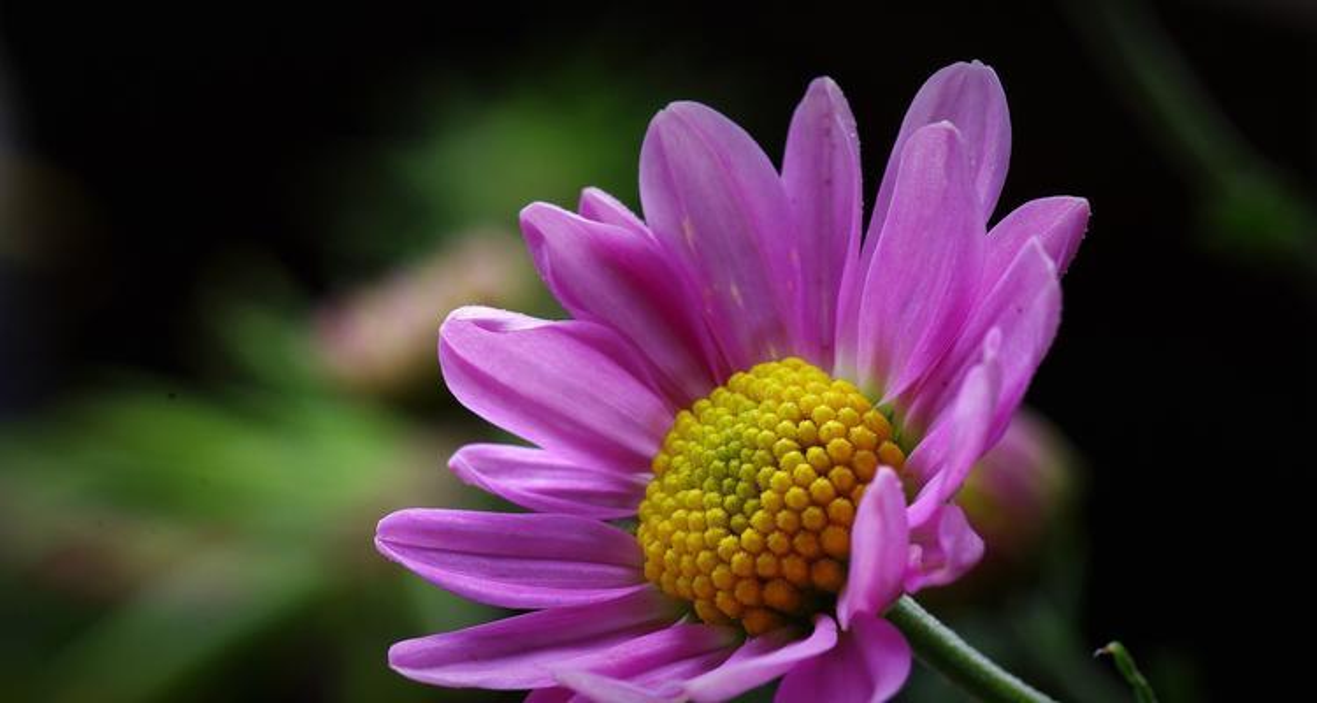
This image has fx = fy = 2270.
Input: What distance separates pixel (629, 371) from the flower at (1021, 489) in cm? Roughly is fine. Leave out the unit.
Output: 7
Input: Where along the depth axis is pixel (887, 563), counting from the camera in cm? Roughly is fine. Leave out the unit.
Output: 12
Input: how far away is the flower at (1021, 489) from the camera in this shot
[cm] Roughly is fine. Leave out the unit.
Output: 20
Input: Give me the range from the camera to the pink and white petal at (982, 157). [cm] Roughly is fine. Leave out the unit.
Output: 13
